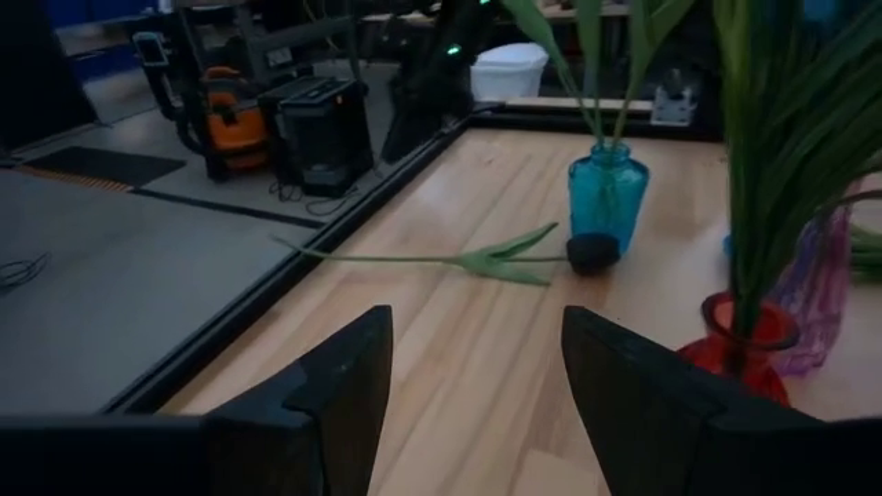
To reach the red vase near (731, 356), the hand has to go right.
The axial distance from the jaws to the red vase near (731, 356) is 0.07 meters.
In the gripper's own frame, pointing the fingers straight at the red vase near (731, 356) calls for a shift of 0.12 meters right and 0.05 meters down.
